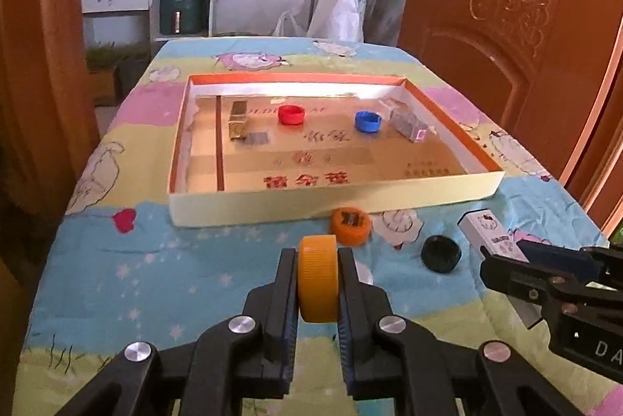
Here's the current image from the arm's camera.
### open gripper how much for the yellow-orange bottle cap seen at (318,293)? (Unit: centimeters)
I'd estimate 1.2 cm.

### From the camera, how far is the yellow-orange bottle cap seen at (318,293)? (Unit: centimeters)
9.7 cm or so.

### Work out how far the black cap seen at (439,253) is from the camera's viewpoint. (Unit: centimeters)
Depth: 23.6 cm.

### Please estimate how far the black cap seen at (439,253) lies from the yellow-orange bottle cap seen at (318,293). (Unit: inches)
Estimated: 6.6 in.

